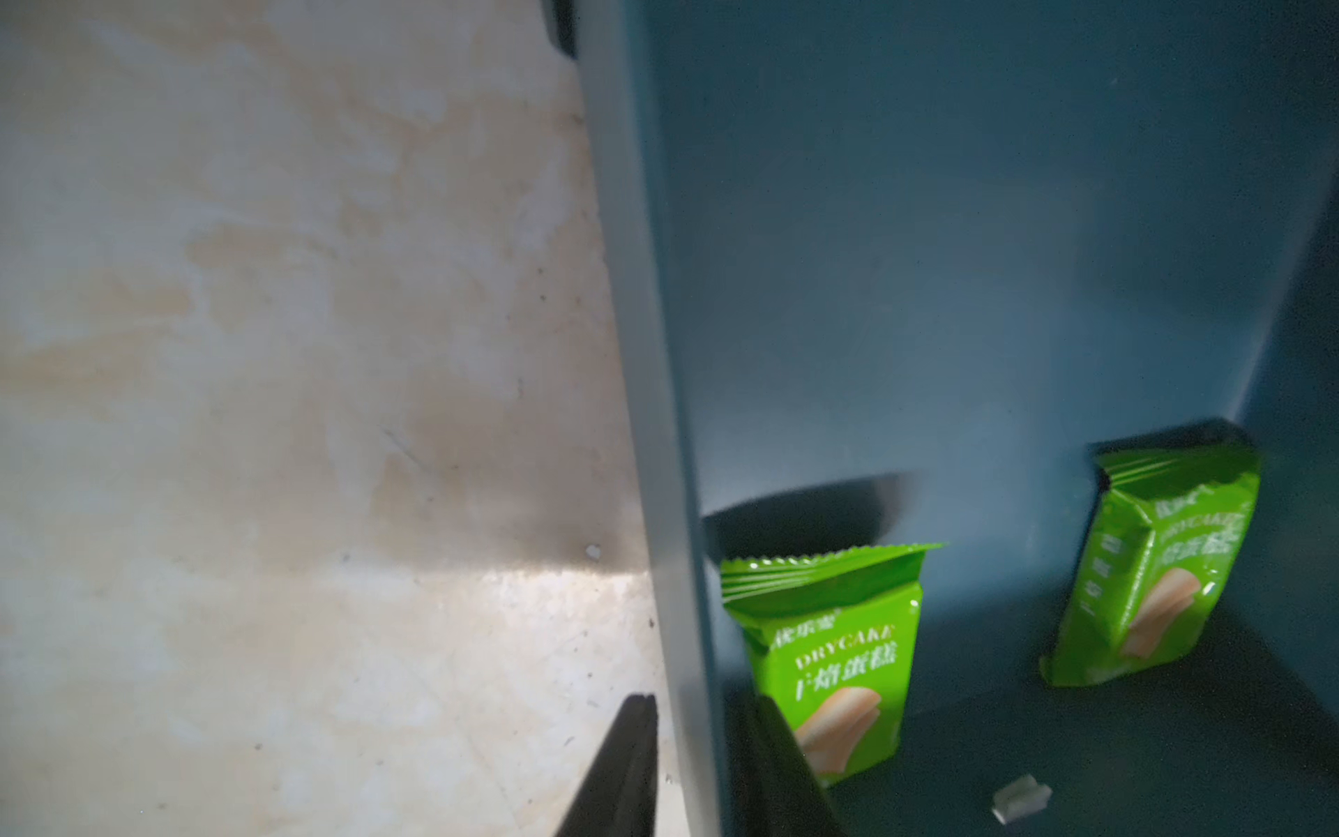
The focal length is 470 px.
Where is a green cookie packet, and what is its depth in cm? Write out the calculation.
Position in the image: (1178, 501)
Endpoints: (1122, 675), (1185, 448)
Span in the image = √((1185 - 1122)² + (675 - 448)²) = 236 px
True span ≈ 6.6 cm
Depth = focal length × true span / span in the image = 470 × 6.6 / 236 = 13.1 cm
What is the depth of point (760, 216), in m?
0.087
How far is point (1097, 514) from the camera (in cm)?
13.3
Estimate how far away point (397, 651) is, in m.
0.110
